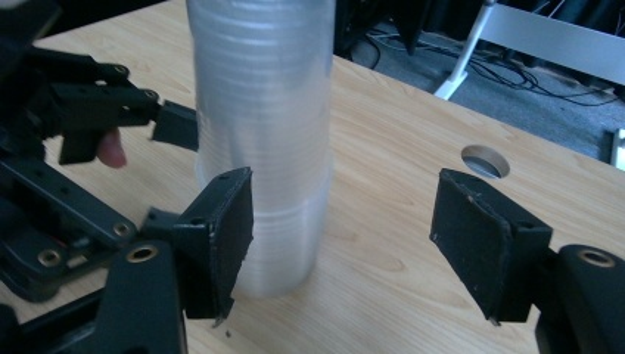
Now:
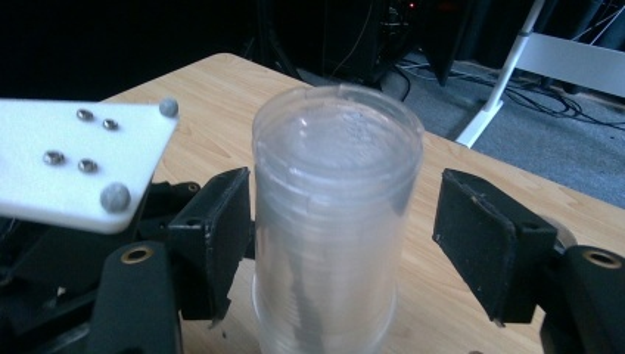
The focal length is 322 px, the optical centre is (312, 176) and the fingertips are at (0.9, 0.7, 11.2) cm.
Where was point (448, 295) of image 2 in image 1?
[394, 208]
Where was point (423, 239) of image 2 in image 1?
[377, 165]
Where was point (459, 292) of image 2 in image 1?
[404, 206]
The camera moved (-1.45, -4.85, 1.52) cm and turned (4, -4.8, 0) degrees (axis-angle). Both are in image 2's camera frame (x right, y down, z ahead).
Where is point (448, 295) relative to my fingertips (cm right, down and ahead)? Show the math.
In image 1: (394, 208)
Lens distortion: small
Without the rotation = (394, 208) rotated by (-4, 4.8, 0) degrees = (424, 232)
Disparity in y = 232 - 295 = -63 px
Pixels from centre = 232 - 176 = 56 px
Depth = (focal length * move down - pixels from centre * move ahead) / disparity = (322 * (-4.85) - 56 * 1.52) / (-63) = (-1561.7 - 85.12) / (-63) = -1646.82 / (-63) = 26.1 cm
Right of the camera: about 11.2 cm
Down from the camera: about 9.8 cm
From the fingertips = (right, down, depth) - fingertips = (11.2, 9.8, 26.1) - (0.9, 0.7, 11.2) = (10.3, 9.1, 14.9) cm
Between the fingers? no
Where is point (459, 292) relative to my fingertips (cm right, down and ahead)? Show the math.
In image 1: (404, 206)
Lens distortion: small
Without the rotation = (404, 206) rotated by (-4, 4.8, 0) degrees = (435, 230)
Disparity in y = 230 - 292 = -62 px
Pixels from centre = 230 - 176 = 54 px
Depth = (focal length * move down - pixels from centre * move ahead) / disparity = (322 * (-4.85) - 54 * 1.52) / (-62) = (-1561.7 - 82.08) / (-62) = -1643.78 / (-62) = 26.5 cm
Right of the camera: about 12.2 cm
Down from the camera: about 9.7 cm
From the fingertips = (right, down, depth) - fingertips = (12.2, 9.7, 26.5) - (0.9, 0.7, 11.2) = (11.3, 9.0, 15.3) cm
Between the fingers? no
